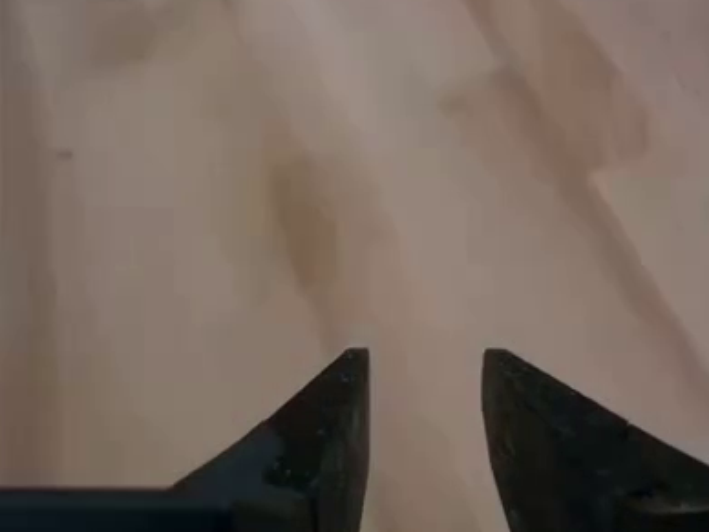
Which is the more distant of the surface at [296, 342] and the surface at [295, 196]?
the surface at [295, 196]

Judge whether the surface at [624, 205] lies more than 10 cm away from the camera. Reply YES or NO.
YES

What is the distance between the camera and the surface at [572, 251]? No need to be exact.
about 26 cm

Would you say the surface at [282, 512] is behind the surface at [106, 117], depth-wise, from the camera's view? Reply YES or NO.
NO

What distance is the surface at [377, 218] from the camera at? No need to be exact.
about 28 cm

